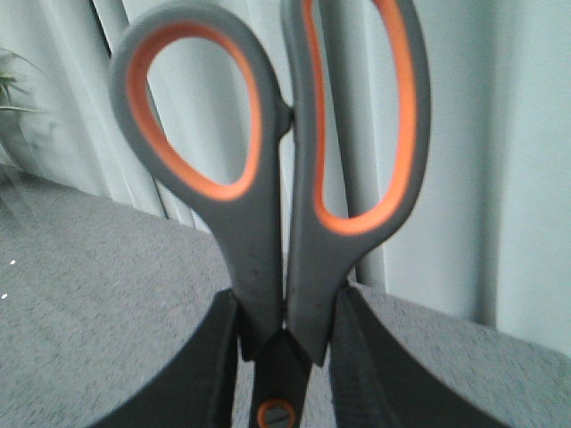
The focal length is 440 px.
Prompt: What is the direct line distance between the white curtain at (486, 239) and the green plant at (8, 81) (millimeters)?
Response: 812mm

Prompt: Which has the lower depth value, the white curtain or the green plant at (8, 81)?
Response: the white curtain

